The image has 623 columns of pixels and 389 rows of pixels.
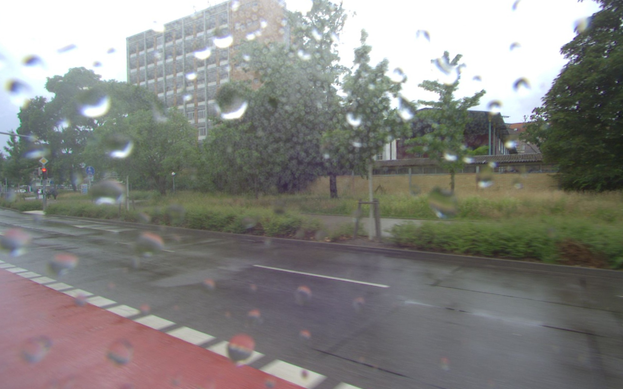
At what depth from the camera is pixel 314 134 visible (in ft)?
72.3

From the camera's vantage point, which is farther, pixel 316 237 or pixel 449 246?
pixel 316 237

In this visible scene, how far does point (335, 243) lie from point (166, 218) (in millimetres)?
8726

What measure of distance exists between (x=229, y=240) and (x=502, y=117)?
127 feet

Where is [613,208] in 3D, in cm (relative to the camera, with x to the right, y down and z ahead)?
(1068, 46, 1264)

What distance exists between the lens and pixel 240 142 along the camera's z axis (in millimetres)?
21622

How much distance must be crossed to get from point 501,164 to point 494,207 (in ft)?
45.1

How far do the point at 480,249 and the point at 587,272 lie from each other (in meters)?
2.00

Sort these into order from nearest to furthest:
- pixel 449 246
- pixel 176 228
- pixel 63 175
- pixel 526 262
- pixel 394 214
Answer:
pixel 526 262 < pixel 449 246 < pixel 176 228 < pixel 394 214 < pixel 63 175

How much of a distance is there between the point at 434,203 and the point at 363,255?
849 centimetres

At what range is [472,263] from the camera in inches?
312

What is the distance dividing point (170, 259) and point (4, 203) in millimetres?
37961

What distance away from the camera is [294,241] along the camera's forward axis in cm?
1091

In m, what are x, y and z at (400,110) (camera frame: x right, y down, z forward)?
(2.31, -2.10, 9.24)

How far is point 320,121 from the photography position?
72.4 feet

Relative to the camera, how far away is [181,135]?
34.9 m

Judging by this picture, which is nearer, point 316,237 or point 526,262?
point 526,262

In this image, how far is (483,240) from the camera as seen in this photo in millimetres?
8130

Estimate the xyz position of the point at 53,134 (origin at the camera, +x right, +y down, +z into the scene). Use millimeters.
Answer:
(-38003, -8508, 53116)

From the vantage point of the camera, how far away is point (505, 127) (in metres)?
49.1

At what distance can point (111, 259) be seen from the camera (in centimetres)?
826

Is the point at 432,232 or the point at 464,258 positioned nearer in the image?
the point at 464,258

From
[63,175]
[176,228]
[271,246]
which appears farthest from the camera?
[63,175]
